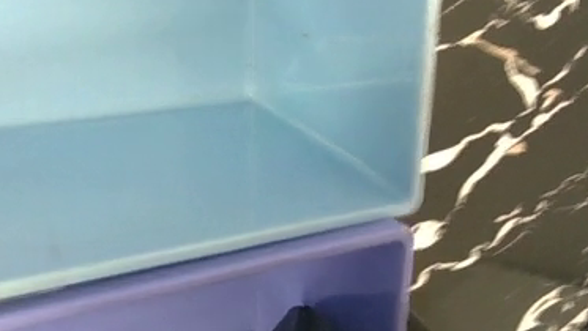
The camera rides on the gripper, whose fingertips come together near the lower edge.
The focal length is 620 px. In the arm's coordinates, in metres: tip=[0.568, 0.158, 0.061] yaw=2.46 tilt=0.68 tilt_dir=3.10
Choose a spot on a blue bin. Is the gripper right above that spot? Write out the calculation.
Blue bin: pixel (126, 63)
Going straight down, the gripper lands at: (267, 244)
Gap right in the image ~ -0.031 m
Gap up in the image ~ 0.057 m
Image right, in the arm's axes = (cos(yaw), sin(yaw)) = (cos(2.46), sin(2.46)) = (-0.777, 0.630)
Image up, in the arm's axes = (-sin(yaw), cos(yaw)) = (-0.630, -0.777)
Move = gap right * image right + gap up * image up = -0.031 * (-0.777, 0.630) + 0.057 * (-0.630, -0.777) = (-0.012, -0.064) m
Target = tip + move = (0.568, 0.158) + (-0.012, -0.064) = (0.556, 0.094) m
Distance to move = sqrt((-0.012)**2 + (-0.064)**2) = 0.065 m
Lined up (within 0.02 m)? 0.065 >= 0.02, so no
